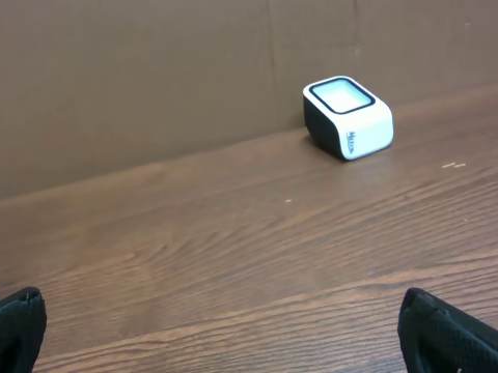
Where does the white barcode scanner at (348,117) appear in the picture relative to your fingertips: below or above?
above
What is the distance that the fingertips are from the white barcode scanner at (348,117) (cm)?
42.8
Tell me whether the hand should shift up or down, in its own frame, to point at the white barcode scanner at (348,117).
down
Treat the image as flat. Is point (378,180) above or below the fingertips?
above
